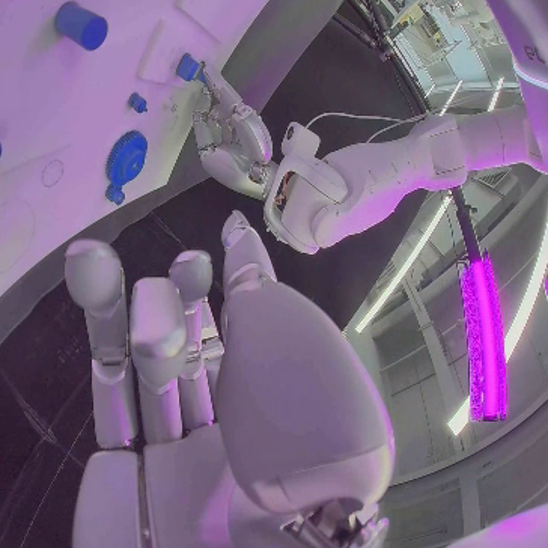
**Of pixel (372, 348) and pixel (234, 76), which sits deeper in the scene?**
Pixel (372, 348) is more distant.

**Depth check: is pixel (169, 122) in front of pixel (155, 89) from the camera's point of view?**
No.

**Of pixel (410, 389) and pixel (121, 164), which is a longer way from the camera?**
Pixel (410, 389), I'd say.

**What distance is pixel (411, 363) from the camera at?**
Somewhere near 2.112 m.

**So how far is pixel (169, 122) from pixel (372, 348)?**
Close to 2.981 m.

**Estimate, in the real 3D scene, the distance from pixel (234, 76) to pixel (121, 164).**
My estimate is 0.258 m.

